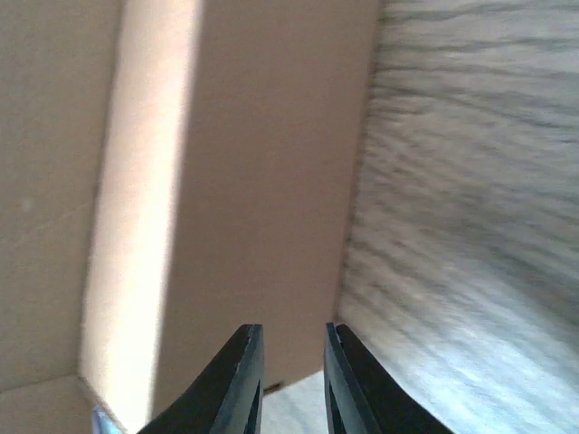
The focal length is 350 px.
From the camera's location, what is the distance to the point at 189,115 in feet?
0.327

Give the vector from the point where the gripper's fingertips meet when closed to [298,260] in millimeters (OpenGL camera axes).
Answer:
(3, 17, -48)

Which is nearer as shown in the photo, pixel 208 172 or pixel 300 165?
pixel 208 172

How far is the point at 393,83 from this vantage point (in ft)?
0.501

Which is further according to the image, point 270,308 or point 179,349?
point 270,308

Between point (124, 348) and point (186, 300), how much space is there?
0.104 ft

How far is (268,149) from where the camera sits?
0.122m

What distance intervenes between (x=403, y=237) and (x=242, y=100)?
8.3 centimetres

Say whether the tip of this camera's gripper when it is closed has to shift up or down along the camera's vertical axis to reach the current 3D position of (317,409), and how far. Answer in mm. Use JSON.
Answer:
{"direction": "down", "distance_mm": 60}

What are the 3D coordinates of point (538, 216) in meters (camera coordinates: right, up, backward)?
(0.078, 0.000, -0.108)

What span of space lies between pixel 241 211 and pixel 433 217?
0.073 meters

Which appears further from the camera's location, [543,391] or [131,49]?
[131,49]

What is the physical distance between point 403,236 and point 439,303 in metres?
0.029

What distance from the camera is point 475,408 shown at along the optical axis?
11.8 centimetres

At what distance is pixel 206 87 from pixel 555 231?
112 millimetres

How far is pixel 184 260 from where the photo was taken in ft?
0.350

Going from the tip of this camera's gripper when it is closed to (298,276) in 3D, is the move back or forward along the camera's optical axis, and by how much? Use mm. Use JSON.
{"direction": "forward", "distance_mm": 50}

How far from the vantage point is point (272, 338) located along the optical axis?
5.53 inches

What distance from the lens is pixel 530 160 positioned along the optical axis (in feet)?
0.363

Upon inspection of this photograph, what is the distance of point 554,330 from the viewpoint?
10.3 cm

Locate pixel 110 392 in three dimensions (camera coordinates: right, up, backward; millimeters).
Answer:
(-64, -64, -126)

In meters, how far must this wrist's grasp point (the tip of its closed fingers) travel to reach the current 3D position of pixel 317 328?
0.068

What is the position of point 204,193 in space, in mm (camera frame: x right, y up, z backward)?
(-25, 7, -107)

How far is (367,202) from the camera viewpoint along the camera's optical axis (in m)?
0.158
